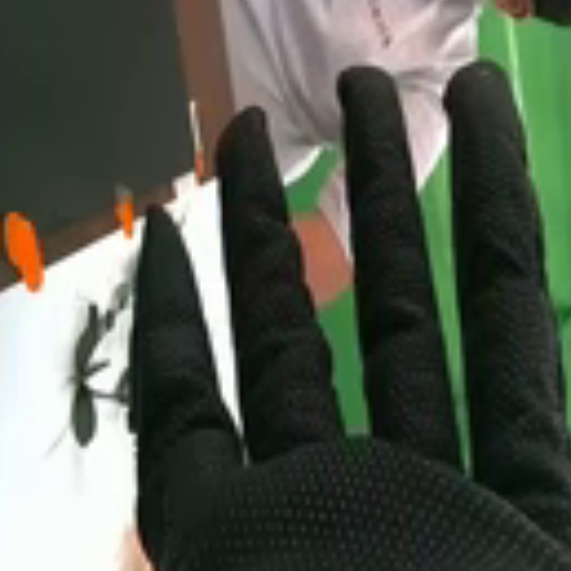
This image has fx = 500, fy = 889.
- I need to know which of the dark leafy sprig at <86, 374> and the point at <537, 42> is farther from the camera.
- The point at <537, 42> is more distant.
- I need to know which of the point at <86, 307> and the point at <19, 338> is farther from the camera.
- The point at <86, 307> is more distant.
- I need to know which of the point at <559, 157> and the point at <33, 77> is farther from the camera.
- The point at <559, 157> is more distant.
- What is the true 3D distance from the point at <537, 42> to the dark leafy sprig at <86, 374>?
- My estimate is 1422 mm.
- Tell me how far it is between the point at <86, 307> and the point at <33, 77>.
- ~65 mm
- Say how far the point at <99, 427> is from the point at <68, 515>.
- That's roughly 32 mm.
